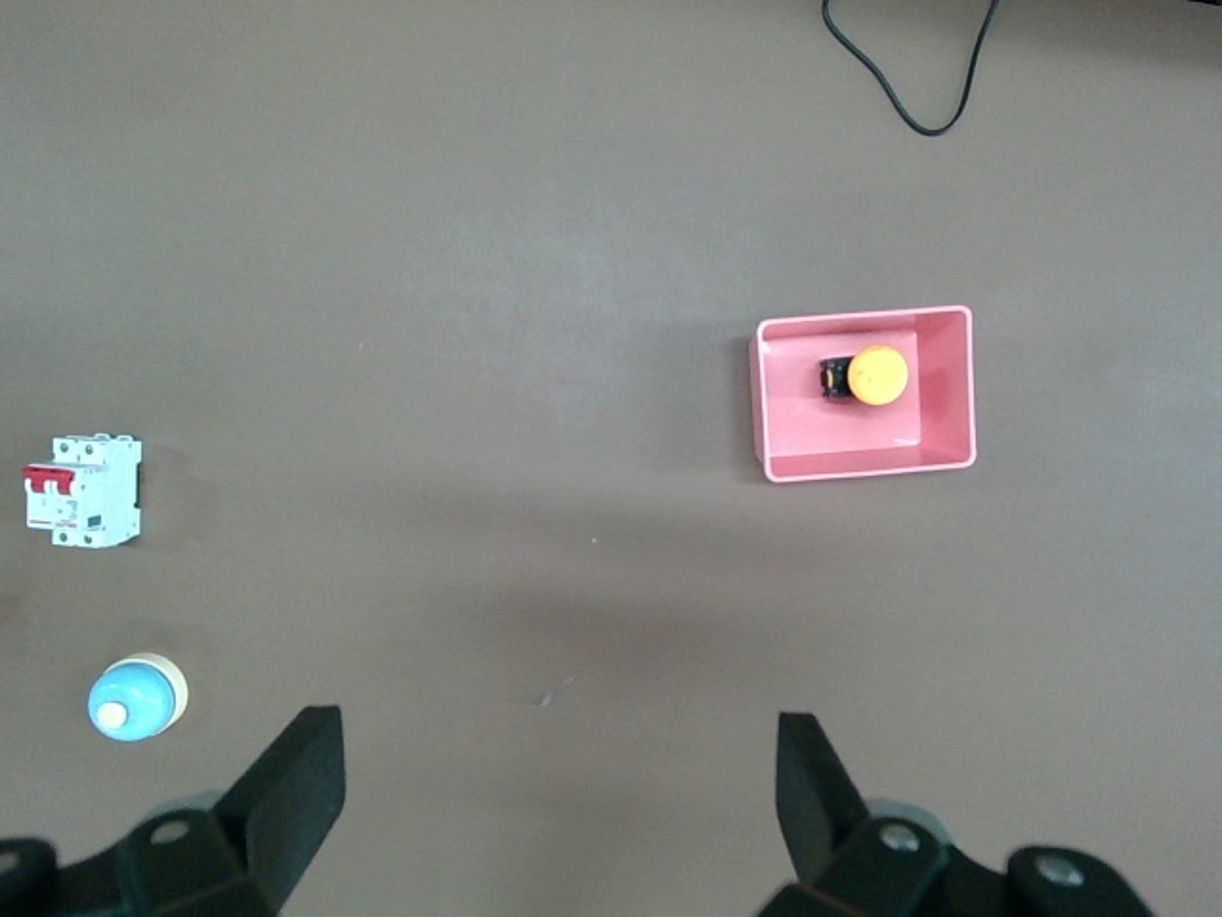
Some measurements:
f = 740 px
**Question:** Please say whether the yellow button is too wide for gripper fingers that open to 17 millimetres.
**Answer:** yes

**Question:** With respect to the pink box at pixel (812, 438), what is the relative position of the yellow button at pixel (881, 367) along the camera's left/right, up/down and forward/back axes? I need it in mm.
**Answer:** right: 23 millimetres, up: 43 millimetres and back: 84 millimetres

